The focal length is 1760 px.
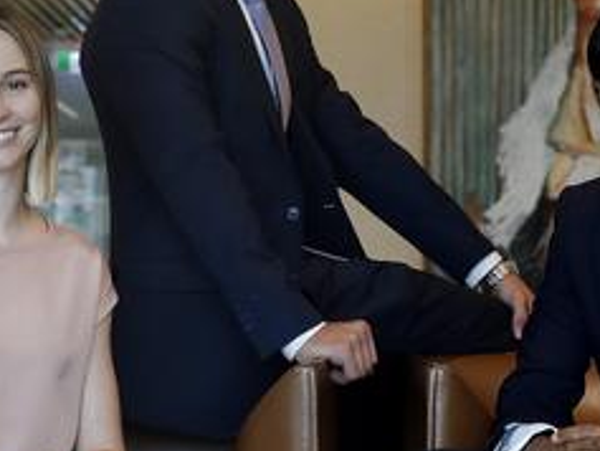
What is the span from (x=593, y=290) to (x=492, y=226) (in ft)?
17.2

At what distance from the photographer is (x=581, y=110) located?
7984mm

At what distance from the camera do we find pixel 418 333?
3107mm

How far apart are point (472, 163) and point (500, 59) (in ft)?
1.62

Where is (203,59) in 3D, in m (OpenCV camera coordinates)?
(-0.17, -0.29, 3.07)

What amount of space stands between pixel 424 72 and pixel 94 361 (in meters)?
5.44

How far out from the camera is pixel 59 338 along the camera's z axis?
2.67 meters

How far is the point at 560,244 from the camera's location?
279 centimetres

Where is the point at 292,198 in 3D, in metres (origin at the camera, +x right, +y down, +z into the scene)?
(-0.01, -0.05, 3.11)

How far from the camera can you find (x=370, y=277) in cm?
314

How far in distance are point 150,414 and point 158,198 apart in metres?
0.37

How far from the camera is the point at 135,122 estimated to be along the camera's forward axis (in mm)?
2976

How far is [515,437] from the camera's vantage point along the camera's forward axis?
8.41ft

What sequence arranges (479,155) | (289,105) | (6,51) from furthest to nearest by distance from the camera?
(479,155) > (289,105) > (6,51)

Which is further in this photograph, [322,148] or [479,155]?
[479,155]

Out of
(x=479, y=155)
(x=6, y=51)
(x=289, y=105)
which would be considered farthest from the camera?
(x=479, y=155)

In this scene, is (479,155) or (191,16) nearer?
(191,16)

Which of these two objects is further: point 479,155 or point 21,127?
point 479,155

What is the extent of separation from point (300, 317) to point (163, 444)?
35 cm

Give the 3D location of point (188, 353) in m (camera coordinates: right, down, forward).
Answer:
(-0.19, 0.22, 3.02)

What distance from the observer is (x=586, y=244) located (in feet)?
9.06

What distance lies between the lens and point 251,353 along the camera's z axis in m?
3.02

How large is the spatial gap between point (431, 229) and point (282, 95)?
417 mm
